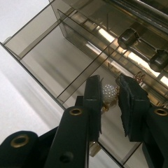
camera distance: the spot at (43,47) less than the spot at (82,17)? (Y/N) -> N.
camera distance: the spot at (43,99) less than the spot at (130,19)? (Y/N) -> N.
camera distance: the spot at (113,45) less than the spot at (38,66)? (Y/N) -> Y.
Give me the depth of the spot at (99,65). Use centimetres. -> 18.8 cm from the camera.
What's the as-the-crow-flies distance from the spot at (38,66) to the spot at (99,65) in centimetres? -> Just about 7.9 cm.
